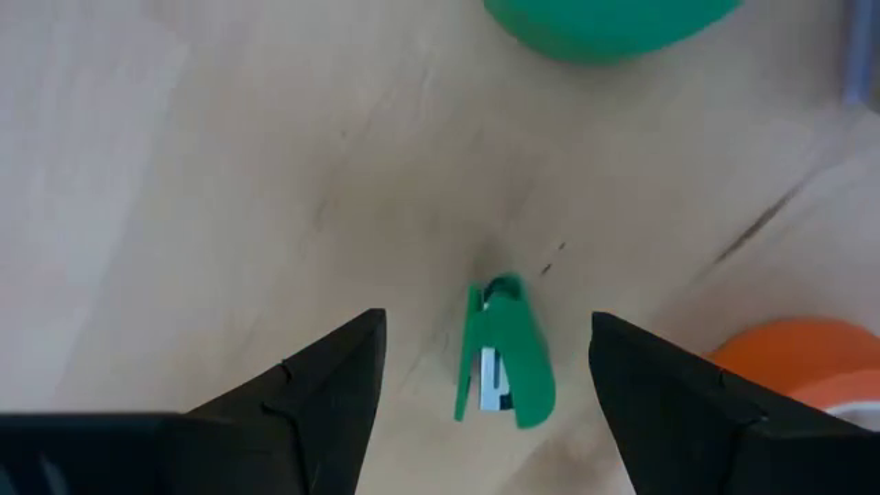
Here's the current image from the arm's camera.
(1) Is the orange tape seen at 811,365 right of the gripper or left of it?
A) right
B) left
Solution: A
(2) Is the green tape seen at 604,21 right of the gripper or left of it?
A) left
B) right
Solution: B
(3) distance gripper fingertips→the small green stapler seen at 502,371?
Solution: 1.6 cm
